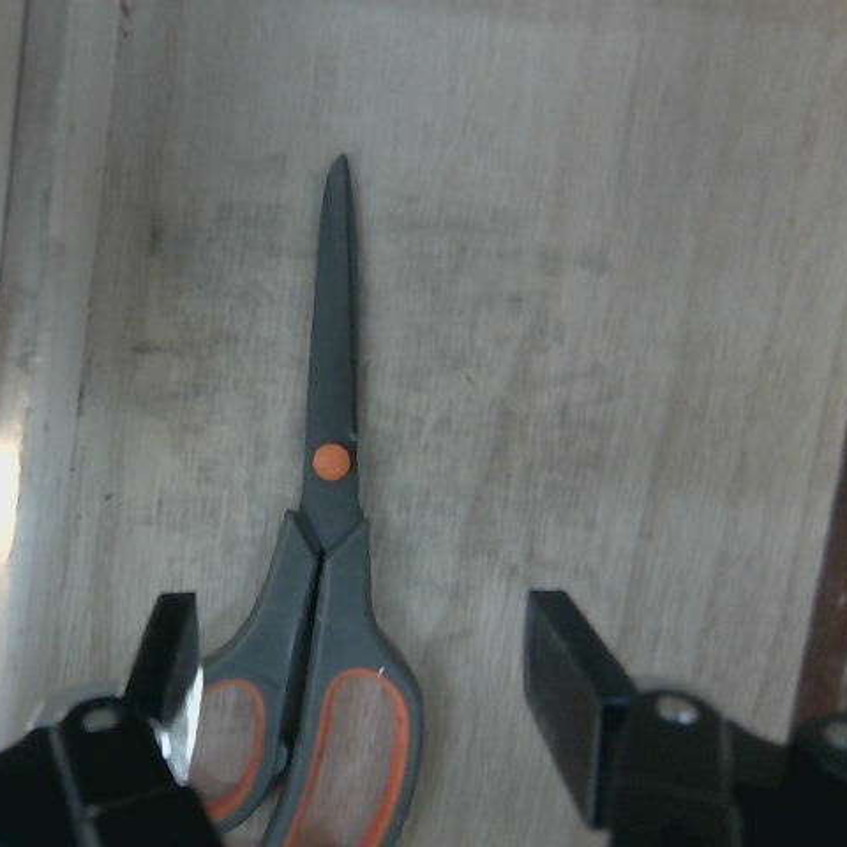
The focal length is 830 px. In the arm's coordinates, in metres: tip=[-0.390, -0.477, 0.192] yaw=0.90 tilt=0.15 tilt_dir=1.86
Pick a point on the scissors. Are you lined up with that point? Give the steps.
Scissors: at (309, 639)
Going straight down, the gripper lands at: (335, 549)
Gap right in the picture ≈ -0.007 m
Gap up in the picture ≈ -0.025 m
Picture right, in the arm's axes = (cos(yaw), sin(yaw)) = (cos(0.90), sin(0.90)) = (0.622, 0.783)
Picture up, in the arm's axes = (-sin(yaw), cos(yaw)) = (-0.783, 0.622)
Move = gap right · picture right + gap up · picture up = -0.007 · (0.622, 0.783) + (-0.025) · (-0.783, 0.622) = (0.015, -0.021) m
Target = tip + move = (-0.390, -0.477) + (0.015, -0.021) = (-0.375, -0.498) m
Length of the move = √(0.015² + (-0.021)²) = 0.026 m
Lined up (within 0.02 m)? 0.026 ≥ 0.02, so no
